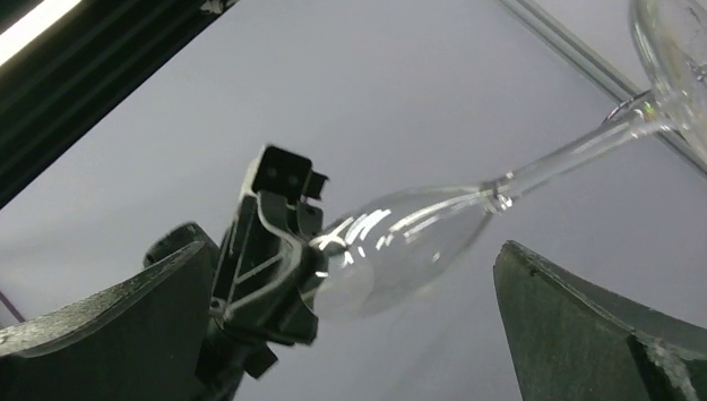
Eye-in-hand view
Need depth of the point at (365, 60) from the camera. 86.4 centimeters
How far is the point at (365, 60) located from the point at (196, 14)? 201.0 centimeters
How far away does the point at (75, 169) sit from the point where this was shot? 84.0 centimeters
